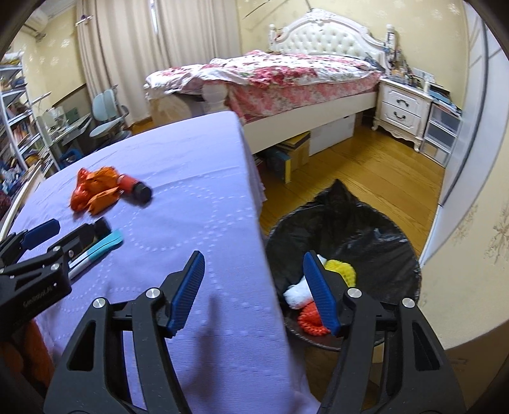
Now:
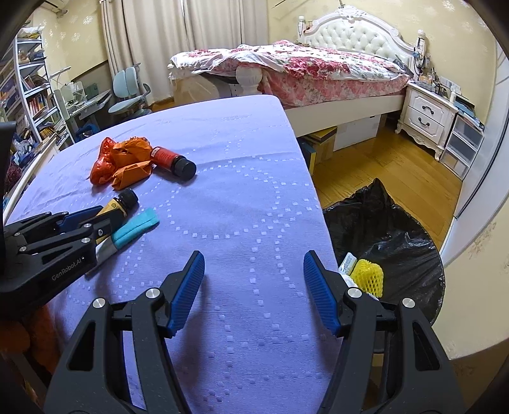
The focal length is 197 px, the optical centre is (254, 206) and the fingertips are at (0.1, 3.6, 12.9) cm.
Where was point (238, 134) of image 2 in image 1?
[190, 155]
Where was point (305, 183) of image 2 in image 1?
[241, 195]
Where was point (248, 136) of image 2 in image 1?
[199, 156]
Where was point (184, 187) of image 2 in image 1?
[143, 209]
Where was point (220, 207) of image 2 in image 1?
[168, 224]
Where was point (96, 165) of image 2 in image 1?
[74, 194]
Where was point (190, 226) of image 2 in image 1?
[145, 241]
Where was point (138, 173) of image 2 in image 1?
[108, 199]
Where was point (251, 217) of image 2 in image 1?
[191, 231]
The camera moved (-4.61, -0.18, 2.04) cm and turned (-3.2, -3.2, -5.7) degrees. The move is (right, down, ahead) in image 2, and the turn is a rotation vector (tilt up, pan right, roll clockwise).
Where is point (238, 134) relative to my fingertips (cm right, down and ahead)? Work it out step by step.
Same point in image 1: (190, 155)
Lens distortion: too large to triangulate
Depth by eye ≈ 24.9 cm
Right of the camera ≈ -2.2 cm
Down from the camera ≈ -9.5 cm
From the fingertips = (right, down, depth) − fingertips = (-2.2, -9.5, 24.9) − (0.1, 3.6, 12.9) = (-2.3, -13.1, 12.0) cm
Would the fingertips close on that exact spot? no
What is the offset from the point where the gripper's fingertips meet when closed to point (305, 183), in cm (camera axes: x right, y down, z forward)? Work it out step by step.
Same point in image 1: (241, 195)
Lens distortion: small
With the camera's turn undone = (241, 195) rotated by (3.2, 3.2, 5.7) degrees = (254, 183)
Parallax in x = 254 − 305 = -51 px
Pixels from centre = 254 − 254 = 0 px
Depth = (focal length × move right − pixels from centre × move ahead) ÷ parallax = (197 × (-4.61) − 0 × 2.04) ÷ (-51) = (-908.17 − 0) ÷ (-51) = -908.17 ÷ (-51) = 17.8 cm
Right of the camera ≈ 4.8 cm
Down from the camera ≈ -2.1 cm
From the fingertips = (right, down, depth) − fingertips = (4.8, -2.1, 17.8) − (0.1, 3.6, 12.9) = (4.7, -5.7, 4.9) cm
Would the fingertips close on that exact spot? no
